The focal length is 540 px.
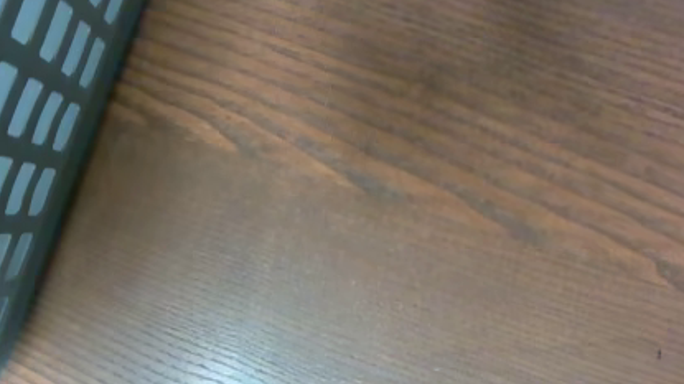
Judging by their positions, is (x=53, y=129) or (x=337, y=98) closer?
(x=53, y=129)

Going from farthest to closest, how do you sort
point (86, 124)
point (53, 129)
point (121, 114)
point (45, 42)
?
1. point (121, 114)
2. point (86, 124)
3. point (53, 129)
4. point (45, 42)

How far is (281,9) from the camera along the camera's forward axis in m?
0.328

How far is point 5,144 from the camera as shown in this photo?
0.218 metres

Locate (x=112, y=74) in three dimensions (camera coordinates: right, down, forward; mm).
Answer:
(-138, -70, 312)

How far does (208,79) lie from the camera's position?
0.323 m

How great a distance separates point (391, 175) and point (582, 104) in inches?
4.41

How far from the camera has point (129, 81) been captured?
1.063ft

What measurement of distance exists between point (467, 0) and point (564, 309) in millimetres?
183

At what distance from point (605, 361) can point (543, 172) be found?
0.109 m

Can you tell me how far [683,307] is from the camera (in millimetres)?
307

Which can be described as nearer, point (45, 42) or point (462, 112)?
point (45, 42)

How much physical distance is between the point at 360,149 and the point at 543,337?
146 millimetres

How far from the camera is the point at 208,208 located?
0.315 metres

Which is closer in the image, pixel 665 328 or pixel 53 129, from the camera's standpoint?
pixel 53 129

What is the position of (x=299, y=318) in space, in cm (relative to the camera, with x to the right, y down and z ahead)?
(-2.6, 7.4, 30.8)

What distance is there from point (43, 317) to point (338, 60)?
24.0 centimetres

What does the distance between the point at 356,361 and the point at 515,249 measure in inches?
4.29

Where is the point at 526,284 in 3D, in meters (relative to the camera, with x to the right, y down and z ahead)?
(0.101, 0.052, 0.309)

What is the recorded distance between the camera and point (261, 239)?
0.313 metres

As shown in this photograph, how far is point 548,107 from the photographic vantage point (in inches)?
12.58

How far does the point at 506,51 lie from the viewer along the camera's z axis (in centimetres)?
32.3

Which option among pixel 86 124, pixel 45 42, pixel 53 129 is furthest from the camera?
pixel 86 124
